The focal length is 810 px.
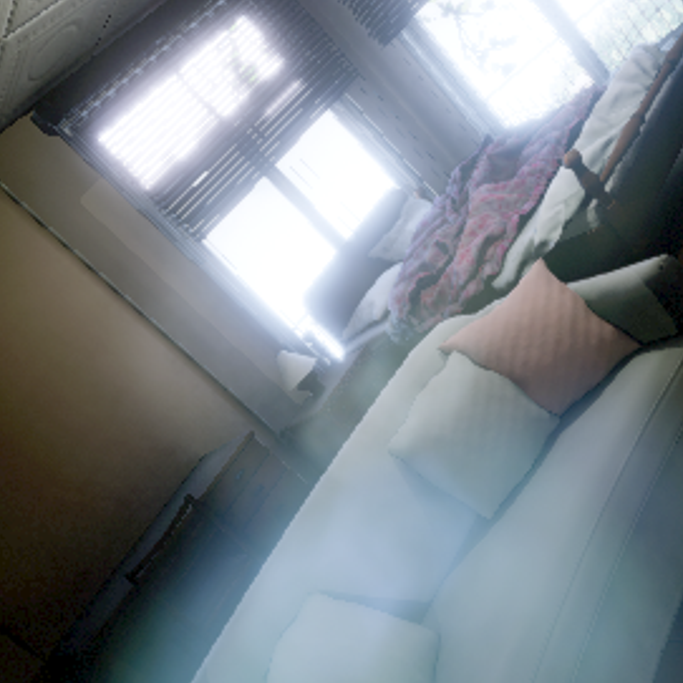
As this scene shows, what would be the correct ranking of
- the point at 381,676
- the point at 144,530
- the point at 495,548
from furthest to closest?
the point at 144,530 > the point at 495,548 > the point at 381,676

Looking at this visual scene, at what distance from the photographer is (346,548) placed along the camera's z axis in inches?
85.6

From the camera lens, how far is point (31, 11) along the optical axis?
394 cm

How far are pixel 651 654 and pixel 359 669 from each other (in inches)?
29.9

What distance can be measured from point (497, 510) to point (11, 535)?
287 cm

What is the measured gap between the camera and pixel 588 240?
3787mm

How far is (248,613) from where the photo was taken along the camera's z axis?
2038 mm

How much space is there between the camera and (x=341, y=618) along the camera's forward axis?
196 cm

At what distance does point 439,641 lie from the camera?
198 cm

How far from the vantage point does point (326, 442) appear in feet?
16.1

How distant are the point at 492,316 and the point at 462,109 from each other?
13.8ft

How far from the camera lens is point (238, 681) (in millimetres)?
1891

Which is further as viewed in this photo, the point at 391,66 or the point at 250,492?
the point at 391,66

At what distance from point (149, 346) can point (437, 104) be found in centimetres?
308

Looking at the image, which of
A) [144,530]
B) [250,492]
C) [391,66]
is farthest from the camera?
[391,66]

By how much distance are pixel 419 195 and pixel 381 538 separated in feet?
14.7

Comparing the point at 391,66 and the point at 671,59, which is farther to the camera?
the point at 391,66

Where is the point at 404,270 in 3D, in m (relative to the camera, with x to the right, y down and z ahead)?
(0.40, -0.40, 5.12)

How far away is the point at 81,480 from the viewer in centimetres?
441

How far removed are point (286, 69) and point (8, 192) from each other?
6.90 feet

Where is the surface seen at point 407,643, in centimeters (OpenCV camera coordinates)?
(16, 76, 192)

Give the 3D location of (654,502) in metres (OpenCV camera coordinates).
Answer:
(0.84, 0.44, 2.10)

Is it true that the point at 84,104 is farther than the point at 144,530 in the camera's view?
Yes
